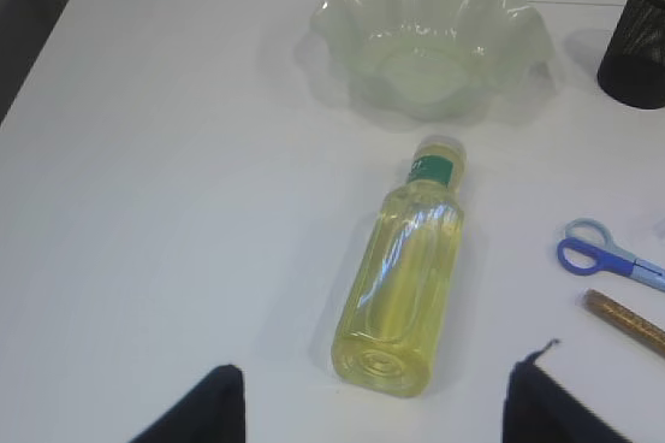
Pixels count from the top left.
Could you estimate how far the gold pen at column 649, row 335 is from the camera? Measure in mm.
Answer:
404 mm
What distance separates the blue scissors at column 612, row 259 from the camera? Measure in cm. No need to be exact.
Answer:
45 cm
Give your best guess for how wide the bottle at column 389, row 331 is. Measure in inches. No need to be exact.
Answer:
2 in
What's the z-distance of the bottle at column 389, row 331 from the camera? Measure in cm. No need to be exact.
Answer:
34 cm
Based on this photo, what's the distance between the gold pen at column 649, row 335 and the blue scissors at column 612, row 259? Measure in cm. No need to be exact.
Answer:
7 cm
